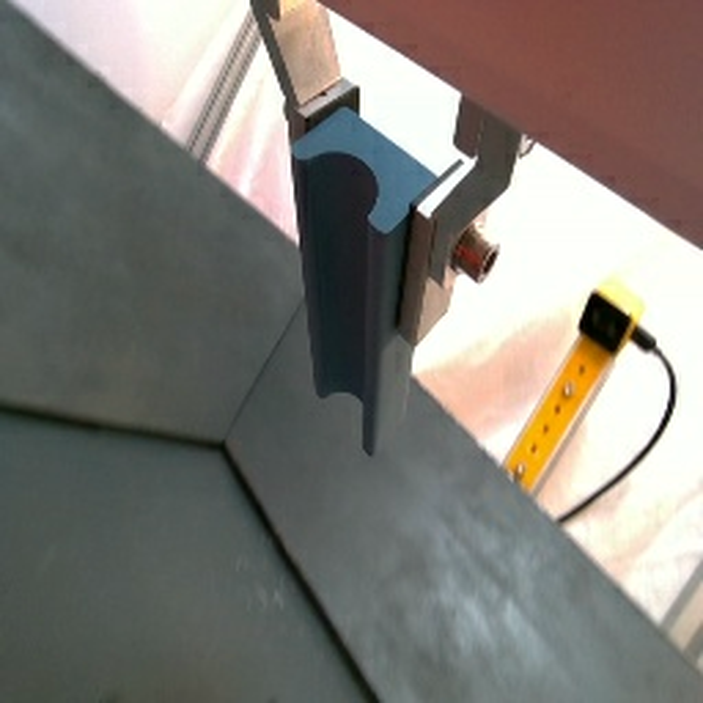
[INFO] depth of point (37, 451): 26.6 cm
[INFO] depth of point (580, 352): 44.5 cm
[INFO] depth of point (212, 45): 89.2 cm
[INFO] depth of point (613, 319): 41.1 cm
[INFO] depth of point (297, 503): 37.9 cm
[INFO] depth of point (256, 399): 44.6 cm
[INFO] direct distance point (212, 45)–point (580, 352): 83.9 cm
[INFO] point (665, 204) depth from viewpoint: 6.1 cm
